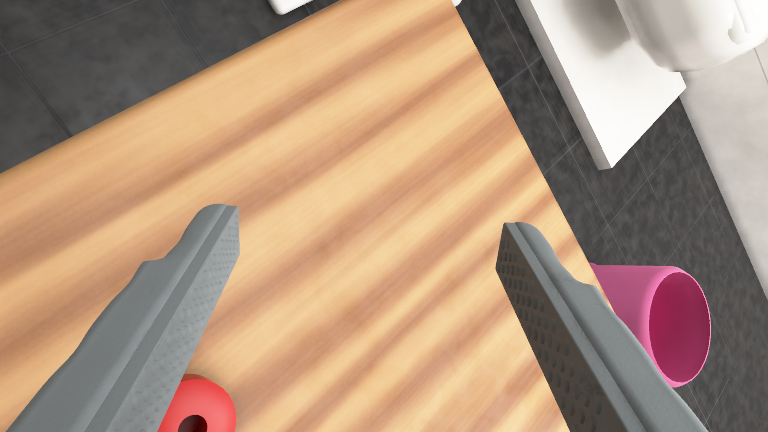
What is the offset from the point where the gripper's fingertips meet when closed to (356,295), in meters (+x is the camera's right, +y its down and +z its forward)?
(-0.016, 0.050, 0.220)

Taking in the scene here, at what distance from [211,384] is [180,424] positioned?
0.102 ft

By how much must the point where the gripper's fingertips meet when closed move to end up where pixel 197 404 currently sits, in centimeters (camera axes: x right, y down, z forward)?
(-10.0, 9.8, 13.2)

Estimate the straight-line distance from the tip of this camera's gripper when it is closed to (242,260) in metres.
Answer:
0.200

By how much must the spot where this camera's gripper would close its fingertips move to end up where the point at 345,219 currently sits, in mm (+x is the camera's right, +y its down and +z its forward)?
(-24, -4, 220)

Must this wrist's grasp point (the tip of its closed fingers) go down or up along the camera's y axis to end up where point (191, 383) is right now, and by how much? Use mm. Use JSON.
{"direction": "down", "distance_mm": 87}

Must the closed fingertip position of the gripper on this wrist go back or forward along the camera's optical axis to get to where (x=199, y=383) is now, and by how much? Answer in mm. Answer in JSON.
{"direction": "forward", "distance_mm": 138}

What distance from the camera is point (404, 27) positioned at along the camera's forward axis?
43.1cm

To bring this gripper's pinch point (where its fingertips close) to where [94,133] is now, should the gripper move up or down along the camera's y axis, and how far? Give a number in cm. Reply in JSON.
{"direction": "up", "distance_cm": 5.4}

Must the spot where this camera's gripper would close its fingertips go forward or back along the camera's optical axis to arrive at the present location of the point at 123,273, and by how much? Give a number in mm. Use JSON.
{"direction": "forward", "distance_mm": 141}

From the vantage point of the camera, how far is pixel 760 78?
1.890 meters

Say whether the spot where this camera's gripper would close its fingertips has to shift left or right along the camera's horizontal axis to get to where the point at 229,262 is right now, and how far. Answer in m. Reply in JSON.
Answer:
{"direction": "left", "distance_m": 0.040}

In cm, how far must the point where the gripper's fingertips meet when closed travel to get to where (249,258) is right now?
20.0

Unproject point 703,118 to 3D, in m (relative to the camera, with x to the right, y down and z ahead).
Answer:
(1.248, -0.381, 2.108)

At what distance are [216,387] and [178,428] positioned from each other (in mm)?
33

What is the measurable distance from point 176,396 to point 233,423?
3.8 cm

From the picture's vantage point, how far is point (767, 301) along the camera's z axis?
236.5 cm

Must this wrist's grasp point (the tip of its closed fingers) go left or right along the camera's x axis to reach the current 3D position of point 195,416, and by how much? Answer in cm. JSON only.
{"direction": "left", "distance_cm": 10.7}

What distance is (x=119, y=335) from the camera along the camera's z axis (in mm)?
99

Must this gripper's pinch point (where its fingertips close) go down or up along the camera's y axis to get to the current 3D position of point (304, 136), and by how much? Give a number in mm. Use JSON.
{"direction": "up", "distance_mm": 62}
